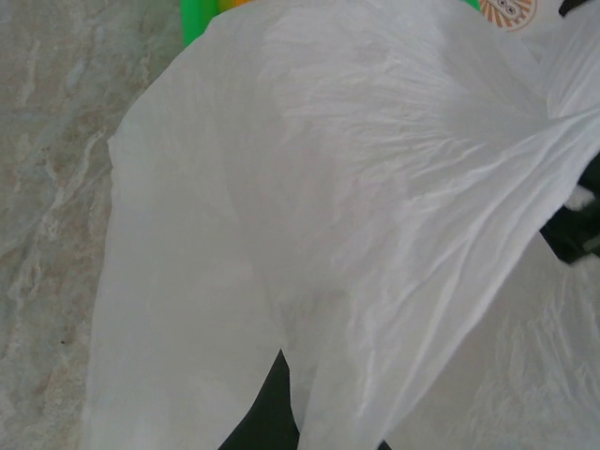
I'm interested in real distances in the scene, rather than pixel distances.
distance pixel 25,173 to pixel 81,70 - 12.1 centimeters
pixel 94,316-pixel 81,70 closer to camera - Pixel 94,316
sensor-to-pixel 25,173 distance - 34.6 centimeters
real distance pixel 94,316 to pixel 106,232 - 7.6 centimeters
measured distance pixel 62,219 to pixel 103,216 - 3.7 centimeters
